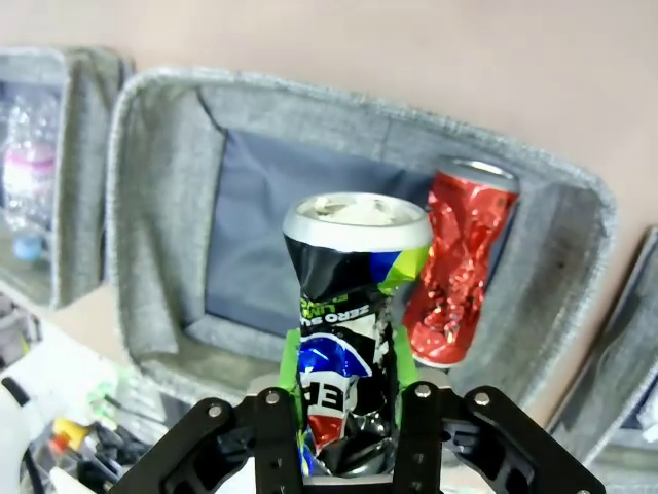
How distant is the surface at 580,416 from the surface at 226,223?
[A] 0.659 m
[B] 0.080 m
[C] 0.161 m
[D] 0.326 m
[D] 0.326 m
Of the crushed dark printed can at pixel 356,279 and the surface at 528,205, which one is farther from the camera?
[A] the surface at 528,205
[B] the crushed dark printed can at pixel 356,279
[A] the surface at 528,205
Say the depth of the surface at 226,223.
[A] 0.149 m
[B] 0.278 m
[B] 0.278 m
How far is the surface at 21,266 from me, looking through this camera?
[A] 0.497 m
[B] 0.183 m
[C] 0.111 m
[D] 0.301 m
[D] 0.301 m
Does the camera see the surface at 266,210 from a shorter distance than the surface at 275,481?
[A] Yes
[B] No
[B] No
